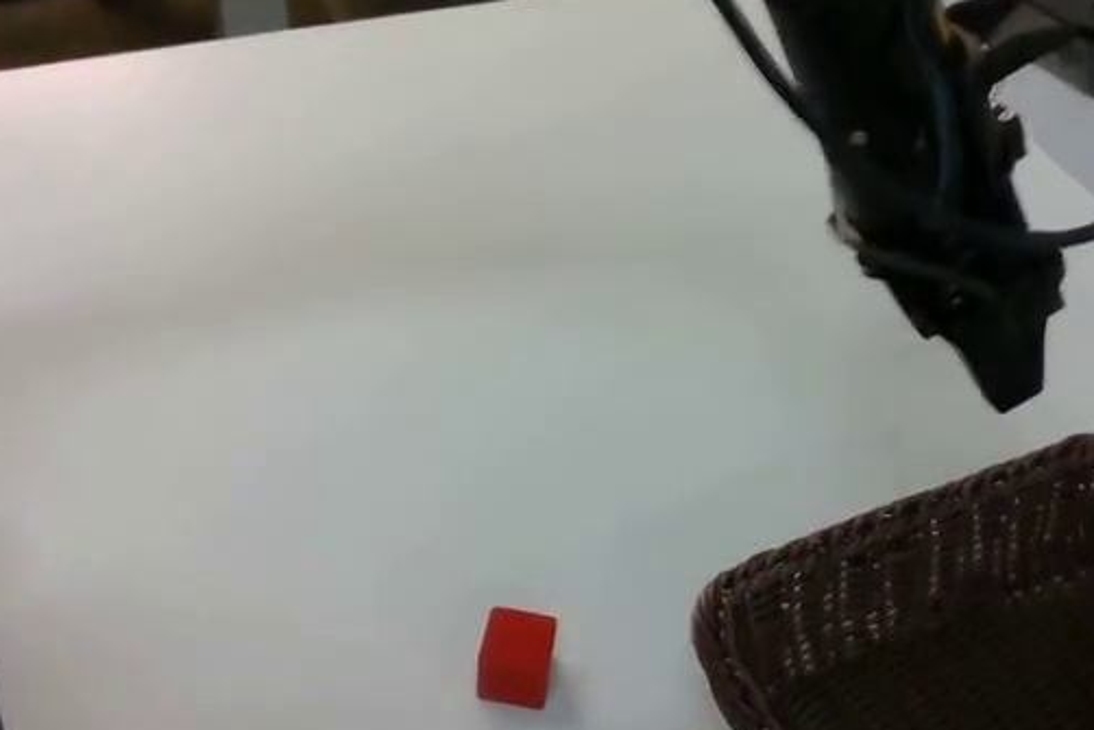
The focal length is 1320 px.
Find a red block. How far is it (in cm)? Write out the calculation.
Location: (517, 643)
Opposite edges: (508, 703), (523, 612)
Size in pixels = sqrt((523 - 508)^2 + (703 - 612)^2) = 92 px
Physical size: about 4.0 cm
Distance = focal length * physical size / size in pixels = 1320 * 4.0 / 92 = 57.4 cm
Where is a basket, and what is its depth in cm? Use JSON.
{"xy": [918, 665], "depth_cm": 61.2}
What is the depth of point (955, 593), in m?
0.63
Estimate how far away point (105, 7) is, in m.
2.03
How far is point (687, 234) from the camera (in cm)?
81.1
